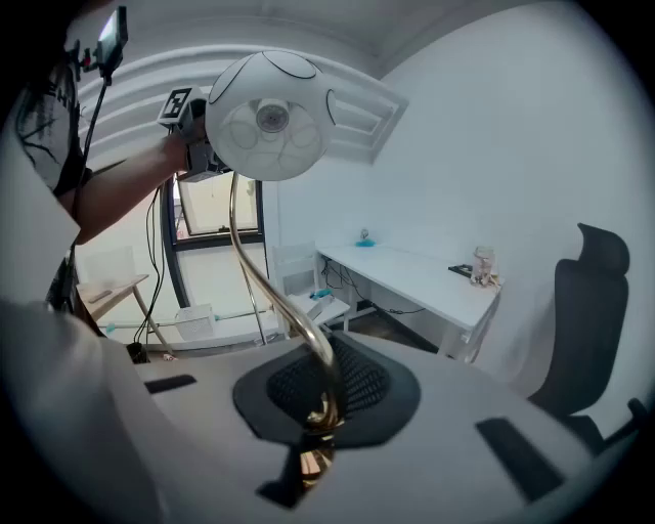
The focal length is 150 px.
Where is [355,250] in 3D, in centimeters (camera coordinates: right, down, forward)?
(20.7, -7.7, 125.0)

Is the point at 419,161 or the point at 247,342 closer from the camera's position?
the point at 419,161

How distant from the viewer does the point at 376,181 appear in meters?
1.352

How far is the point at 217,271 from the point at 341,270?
3.924 feet

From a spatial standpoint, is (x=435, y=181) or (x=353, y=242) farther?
(x=353, y=242)

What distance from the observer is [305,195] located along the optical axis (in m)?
1.184

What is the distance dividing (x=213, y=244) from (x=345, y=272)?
1.276 m

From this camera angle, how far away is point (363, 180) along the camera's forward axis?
1.372m

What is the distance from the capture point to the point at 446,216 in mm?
826

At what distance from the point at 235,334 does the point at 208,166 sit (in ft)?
4.768

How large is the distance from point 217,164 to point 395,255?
3.539 feet

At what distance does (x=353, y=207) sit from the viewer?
1.386m

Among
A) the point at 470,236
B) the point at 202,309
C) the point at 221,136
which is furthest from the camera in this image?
the point at 202,309

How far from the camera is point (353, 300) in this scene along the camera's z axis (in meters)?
1.513

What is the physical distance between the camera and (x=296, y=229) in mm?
1214

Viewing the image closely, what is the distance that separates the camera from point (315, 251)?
4.110 ft

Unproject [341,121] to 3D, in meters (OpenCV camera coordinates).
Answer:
(0.100, -1.260, 1.122)

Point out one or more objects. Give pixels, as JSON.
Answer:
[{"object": "stem", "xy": [260, 275]}, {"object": "globe shade", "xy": [271, 119]}]
